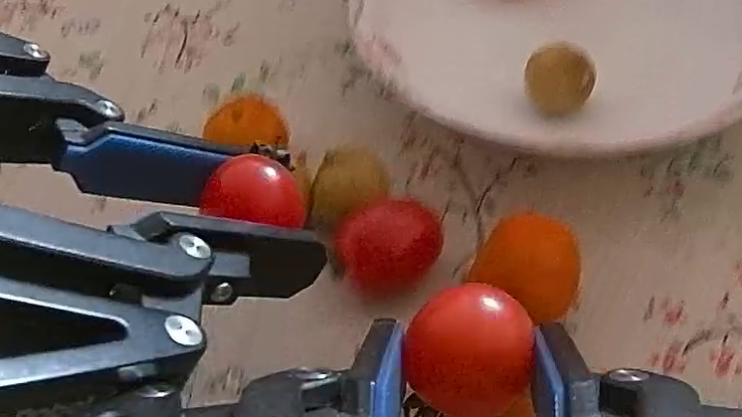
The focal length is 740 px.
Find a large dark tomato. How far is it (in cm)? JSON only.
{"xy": [249, 187], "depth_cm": 17.3}
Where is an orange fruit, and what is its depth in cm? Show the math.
Pixel: (531, 255)
Endpoints: (489, 235), (577, 290)
Apparent span = √((577 - 489)² + (290 - 235)²) = 104 px
Physical span ≈ 3.1 cm
Distance = focal length · physical span / apparent span = 740 · 3.1 / 104 = 22.1 cm
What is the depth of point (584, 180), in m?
0.267
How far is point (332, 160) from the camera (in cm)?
24.9
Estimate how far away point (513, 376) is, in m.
0.135
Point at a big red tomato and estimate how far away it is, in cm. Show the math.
Pixel: (469, 339)
Endpoints: (423, 398), (518, 303)
Apparent span = √((518 - 423)² + (398 - 303)²) = 134 px
Physical span ≈ 2.6 cm
Distance = focal length · physical span / apparent span = 740 · 2.6 / 134 = 14.4 cm
